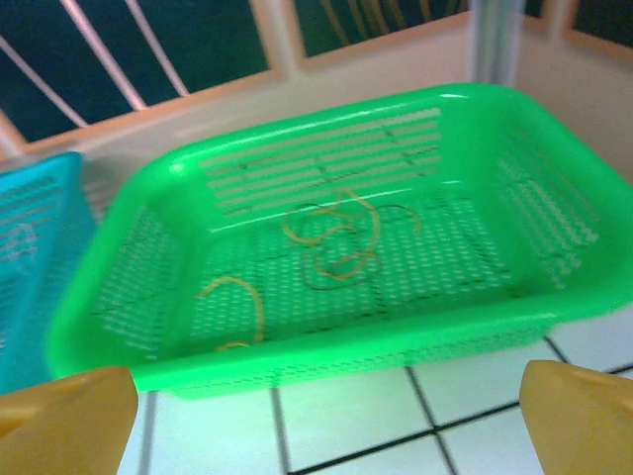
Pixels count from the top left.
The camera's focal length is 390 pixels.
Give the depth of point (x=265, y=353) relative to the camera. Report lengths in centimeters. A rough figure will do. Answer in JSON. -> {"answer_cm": 20}
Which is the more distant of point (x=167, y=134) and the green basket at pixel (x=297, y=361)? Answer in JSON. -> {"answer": "point (x=167, y=134)"}
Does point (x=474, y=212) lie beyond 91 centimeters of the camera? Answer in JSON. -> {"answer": false}
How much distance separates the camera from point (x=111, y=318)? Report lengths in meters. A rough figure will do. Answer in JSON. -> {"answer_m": 0.29}
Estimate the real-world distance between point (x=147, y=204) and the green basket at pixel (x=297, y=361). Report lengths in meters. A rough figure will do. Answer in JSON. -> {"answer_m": 0.25}
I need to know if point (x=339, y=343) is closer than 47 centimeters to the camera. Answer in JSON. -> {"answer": true}
